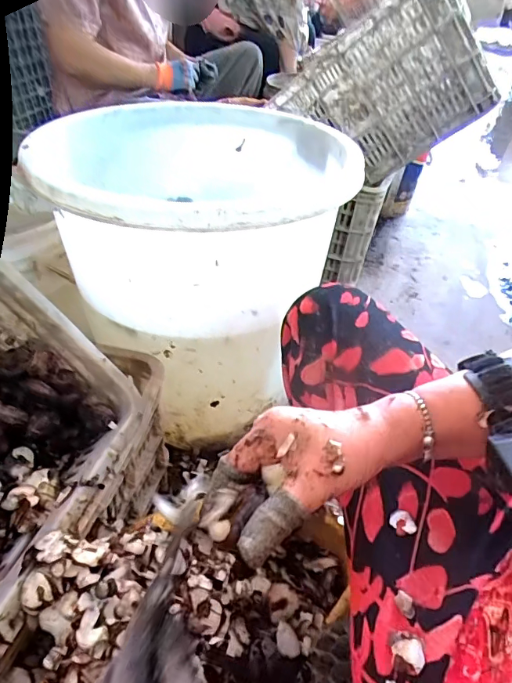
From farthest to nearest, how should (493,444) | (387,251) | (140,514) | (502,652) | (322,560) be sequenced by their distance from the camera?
(387,251) → (140,514) → (322,560) → (493,444) → (502,652)

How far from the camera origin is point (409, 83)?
1001 mm

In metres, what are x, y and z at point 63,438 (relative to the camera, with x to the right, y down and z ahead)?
(-0.223, 0.112, 0.530)

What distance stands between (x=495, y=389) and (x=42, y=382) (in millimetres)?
438

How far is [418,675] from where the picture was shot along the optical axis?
0.953 feet

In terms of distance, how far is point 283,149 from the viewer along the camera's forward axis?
2.716ft

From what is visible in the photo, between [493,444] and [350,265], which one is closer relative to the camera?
[493,444]

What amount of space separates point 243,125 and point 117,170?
9.85 inches

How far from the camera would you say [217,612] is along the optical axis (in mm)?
404

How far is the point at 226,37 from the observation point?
2.03m

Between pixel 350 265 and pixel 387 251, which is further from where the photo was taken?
pixel 387 251

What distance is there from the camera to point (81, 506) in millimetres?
444

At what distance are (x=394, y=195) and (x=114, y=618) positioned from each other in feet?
5.40

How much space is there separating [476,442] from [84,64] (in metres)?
1.35

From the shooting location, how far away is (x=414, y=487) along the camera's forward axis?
0.36m

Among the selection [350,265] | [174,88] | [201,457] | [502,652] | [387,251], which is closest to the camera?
[502,652]

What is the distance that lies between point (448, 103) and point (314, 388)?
877 mm

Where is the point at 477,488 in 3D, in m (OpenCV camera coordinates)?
(0.171, 0.113, 0.352)

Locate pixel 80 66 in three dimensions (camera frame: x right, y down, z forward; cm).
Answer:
(-46.6, -72.8, 121.0)

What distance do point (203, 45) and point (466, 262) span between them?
145.6 centimetres

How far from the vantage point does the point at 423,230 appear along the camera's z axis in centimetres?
170.5

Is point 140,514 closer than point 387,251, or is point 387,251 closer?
point 140,514

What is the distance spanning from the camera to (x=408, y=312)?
1285 mm
